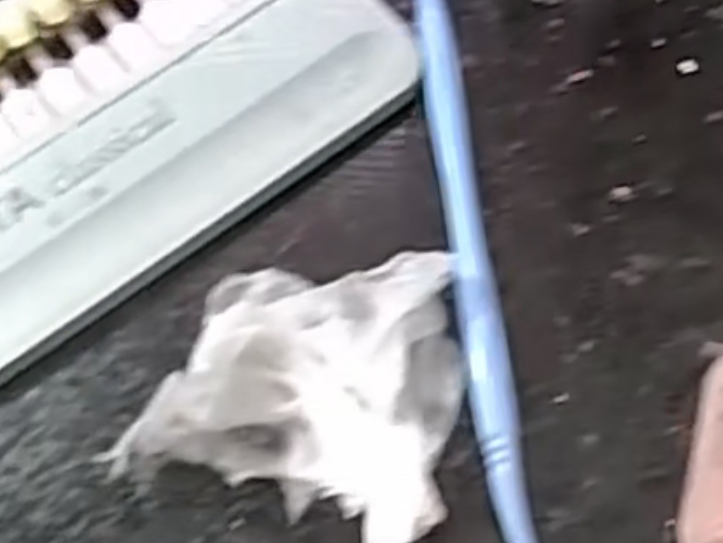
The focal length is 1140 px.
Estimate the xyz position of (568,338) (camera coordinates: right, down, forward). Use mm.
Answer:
(38, 12, 209)

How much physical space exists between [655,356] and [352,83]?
0.08m

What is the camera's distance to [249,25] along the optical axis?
230mm

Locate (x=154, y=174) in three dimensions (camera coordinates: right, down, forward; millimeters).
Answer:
(-40, -19, 216)

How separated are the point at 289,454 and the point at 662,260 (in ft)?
0.26

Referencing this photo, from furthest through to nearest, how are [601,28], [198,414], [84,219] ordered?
[601,28], [84,219], [198,414]

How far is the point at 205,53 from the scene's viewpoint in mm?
226

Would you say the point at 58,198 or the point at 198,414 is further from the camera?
the point at 58,198

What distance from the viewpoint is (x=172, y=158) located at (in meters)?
0.22

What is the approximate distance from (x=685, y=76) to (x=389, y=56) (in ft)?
0.20

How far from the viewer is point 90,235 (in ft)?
0.69

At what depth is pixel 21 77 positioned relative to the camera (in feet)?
0.74

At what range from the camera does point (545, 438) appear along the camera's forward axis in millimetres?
202

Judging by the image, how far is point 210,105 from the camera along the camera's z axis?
0.725 feet

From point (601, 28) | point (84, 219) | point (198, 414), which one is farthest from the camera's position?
point (601, 28)

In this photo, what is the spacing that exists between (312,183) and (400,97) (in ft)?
0.08

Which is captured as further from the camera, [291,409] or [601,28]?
[601,28]

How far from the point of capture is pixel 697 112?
0.23 m

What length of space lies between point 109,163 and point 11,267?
27mm

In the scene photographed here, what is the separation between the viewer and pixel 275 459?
199mm

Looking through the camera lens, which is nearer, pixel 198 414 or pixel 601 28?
pixel 198 414

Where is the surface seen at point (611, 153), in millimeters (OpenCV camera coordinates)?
(49, -23, 225)

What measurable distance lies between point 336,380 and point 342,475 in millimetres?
17
